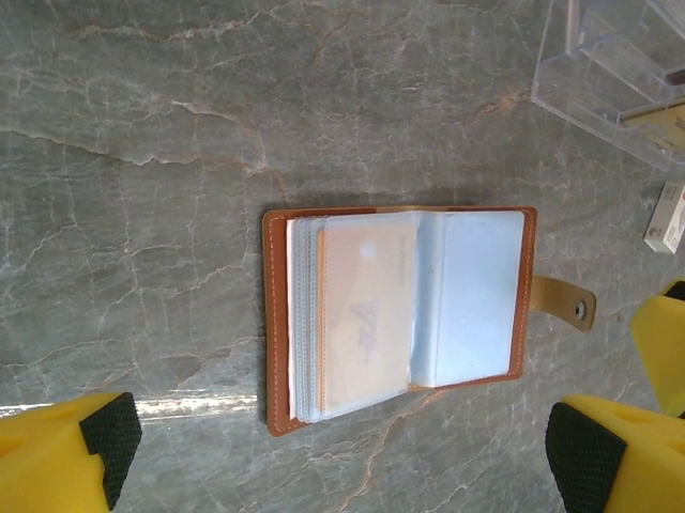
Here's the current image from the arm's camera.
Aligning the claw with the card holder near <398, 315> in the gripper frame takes 3 cm right and 5 cm down.
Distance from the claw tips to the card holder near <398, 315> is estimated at 12 cm.
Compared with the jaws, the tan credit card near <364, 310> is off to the right.
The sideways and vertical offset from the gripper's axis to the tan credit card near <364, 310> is 1 cm right and 4 cm down.
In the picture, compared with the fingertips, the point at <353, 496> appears lower.
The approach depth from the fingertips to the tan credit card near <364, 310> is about 10 cm.
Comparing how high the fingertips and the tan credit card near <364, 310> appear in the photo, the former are lower.
